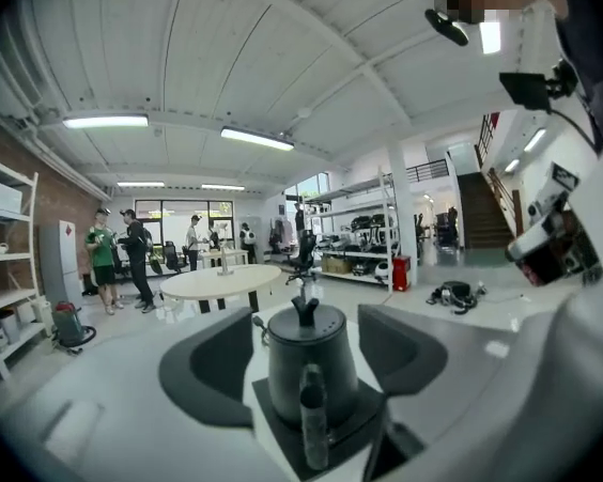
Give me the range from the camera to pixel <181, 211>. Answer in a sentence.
It's about 4.03 meters away.
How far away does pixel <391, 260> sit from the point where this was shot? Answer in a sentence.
I'd estimate 2.32 meters.
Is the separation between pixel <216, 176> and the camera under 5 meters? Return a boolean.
True
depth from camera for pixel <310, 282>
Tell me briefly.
Close to 3.25 meters.
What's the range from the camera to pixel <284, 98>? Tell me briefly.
Somewhere near 1.68 meters.
